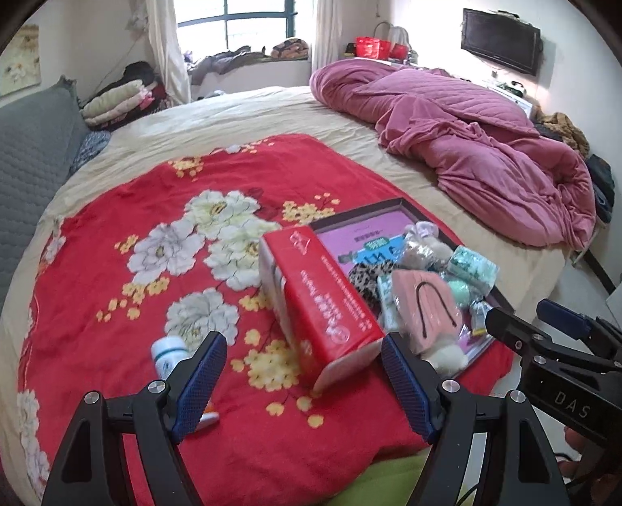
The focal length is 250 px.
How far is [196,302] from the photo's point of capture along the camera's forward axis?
32.2 centimetres

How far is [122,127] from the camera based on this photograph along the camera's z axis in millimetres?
1163

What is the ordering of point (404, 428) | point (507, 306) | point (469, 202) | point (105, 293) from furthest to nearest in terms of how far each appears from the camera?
point (469, 202) → point (105, 293) → point (507, 306) → point (404, 428)

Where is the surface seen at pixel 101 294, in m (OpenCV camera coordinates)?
(-0.369, 0.065, 0.322)

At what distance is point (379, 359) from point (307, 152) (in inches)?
22.23

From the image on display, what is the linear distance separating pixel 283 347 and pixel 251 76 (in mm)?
2998

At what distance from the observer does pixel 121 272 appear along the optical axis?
0.361 meters

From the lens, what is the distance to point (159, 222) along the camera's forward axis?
453 millimetres

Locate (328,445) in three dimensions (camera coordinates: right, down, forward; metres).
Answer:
(0.018, 0.188, 0.192)

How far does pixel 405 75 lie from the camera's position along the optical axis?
2.686 feet

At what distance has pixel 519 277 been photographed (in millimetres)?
375

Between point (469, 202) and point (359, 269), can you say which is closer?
point (359, 269)

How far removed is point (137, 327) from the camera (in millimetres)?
287

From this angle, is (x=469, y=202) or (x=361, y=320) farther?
(x=469, y=202)

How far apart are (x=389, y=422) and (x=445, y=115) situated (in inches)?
33.24

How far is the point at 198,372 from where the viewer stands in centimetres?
8.3

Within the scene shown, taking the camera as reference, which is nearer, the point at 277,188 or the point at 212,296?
the point at 212,296

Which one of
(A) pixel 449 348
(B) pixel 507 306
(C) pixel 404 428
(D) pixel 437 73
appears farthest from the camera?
(D) pixel 437 73

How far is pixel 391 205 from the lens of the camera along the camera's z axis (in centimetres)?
46.3

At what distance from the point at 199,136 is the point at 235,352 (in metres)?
0.857

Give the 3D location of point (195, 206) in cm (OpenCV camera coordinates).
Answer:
(-24.3, -10.0, 48.2)

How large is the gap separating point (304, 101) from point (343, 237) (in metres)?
1.070

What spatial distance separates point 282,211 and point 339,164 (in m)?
0.232
